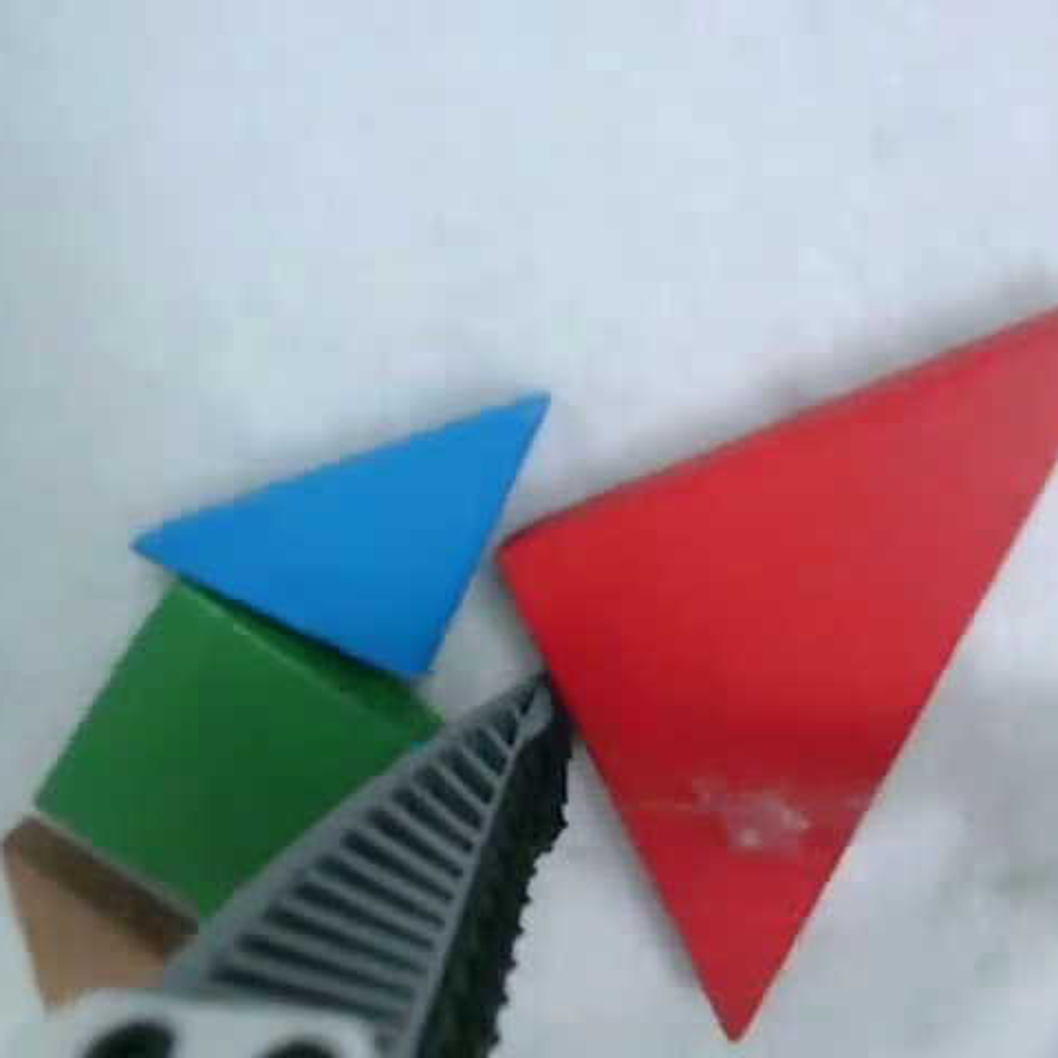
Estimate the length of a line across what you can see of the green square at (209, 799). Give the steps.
Physical size ≈ 3.6 cm
Opposite edges: (150, 890), (311, 645)
Size in the image = √((311 − 150)² + (890 − 645)²) = 293 px
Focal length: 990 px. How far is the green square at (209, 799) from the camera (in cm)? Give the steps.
Depth = focal length × physical size / size in the image = 990 × 3.6 / 293 = 12.2 cm
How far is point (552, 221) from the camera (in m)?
0.104
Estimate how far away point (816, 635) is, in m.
0.110
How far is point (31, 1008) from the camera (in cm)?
13.8
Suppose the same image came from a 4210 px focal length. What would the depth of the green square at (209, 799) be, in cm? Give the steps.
Depth = focal length × physical size / size in the image = 4210 × 3.6 / 293 = 51.7 cm
